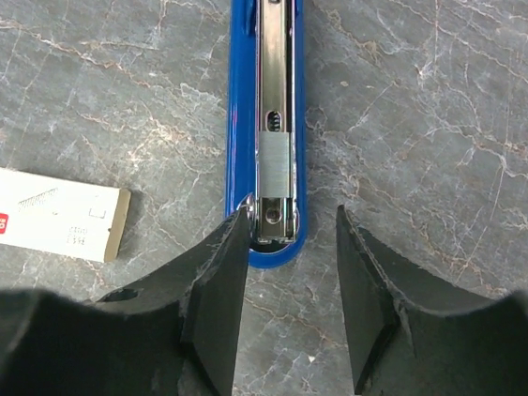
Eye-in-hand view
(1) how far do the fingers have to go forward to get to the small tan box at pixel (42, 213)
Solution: approx. 1.1 cm
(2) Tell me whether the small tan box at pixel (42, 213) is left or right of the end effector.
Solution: left
